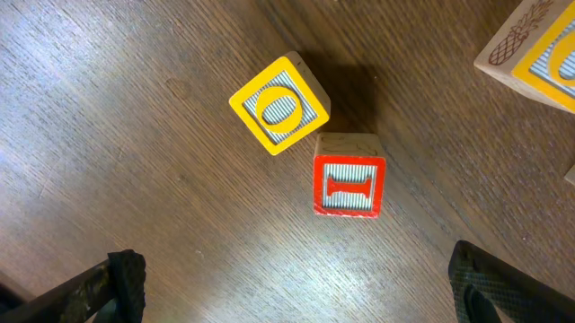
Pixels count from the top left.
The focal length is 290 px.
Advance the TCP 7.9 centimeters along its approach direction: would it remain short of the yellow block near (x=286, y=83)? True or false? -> false
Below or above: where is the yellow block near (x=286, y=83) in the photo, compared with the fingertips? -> above
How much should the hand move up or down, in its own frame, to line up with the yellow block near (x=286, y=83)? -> 5.0 centimeters up
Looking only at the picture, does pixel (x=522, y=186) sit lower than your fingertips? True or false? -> false
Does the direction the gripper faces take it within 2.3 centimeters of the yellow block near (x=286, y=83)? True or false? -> false
